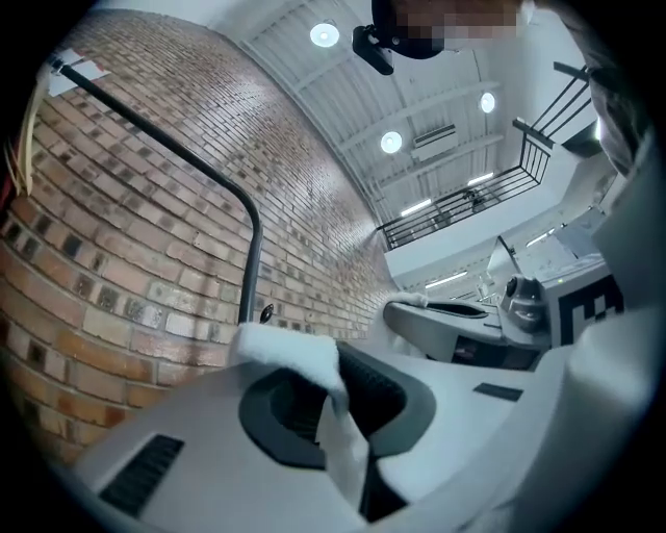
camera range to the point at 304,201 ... 108 cm
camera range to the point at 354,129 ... 345 cm
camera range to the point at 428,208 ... 376 cm
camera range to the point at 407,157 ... 411 cm
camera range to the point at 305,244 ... 89 cm
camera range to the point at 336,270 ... 111 cm
